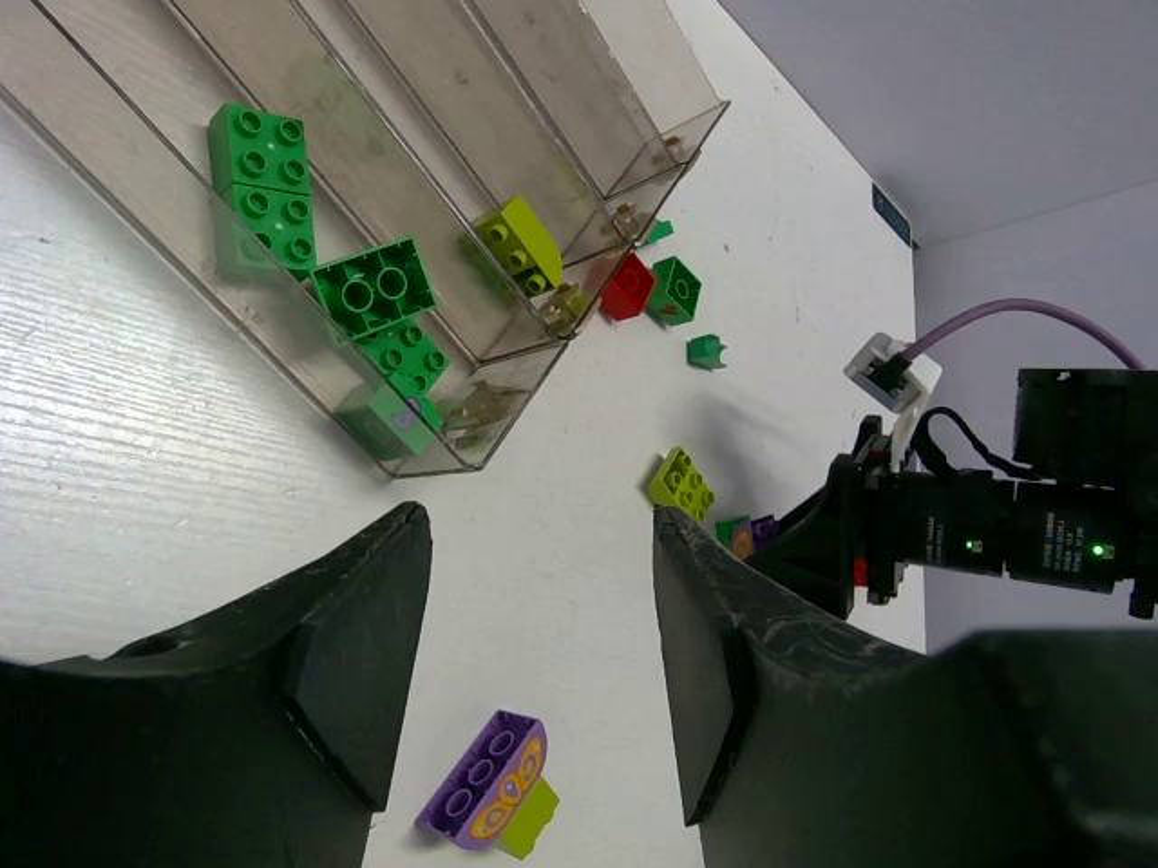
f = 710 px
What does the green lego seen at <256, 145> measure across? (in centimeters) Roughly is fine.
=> It measures about 4 cm.
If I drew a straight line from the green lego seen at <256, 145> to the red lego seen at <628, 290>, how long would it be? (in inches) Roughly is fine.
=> Close to 9 in.
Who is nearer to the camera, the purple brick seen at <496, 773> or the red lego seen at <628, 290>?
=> The nearer one is the purple brick.
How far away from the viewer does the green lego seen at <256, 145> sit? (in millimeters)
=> The green lego seen at <256, 145> sits about 278 mm away.
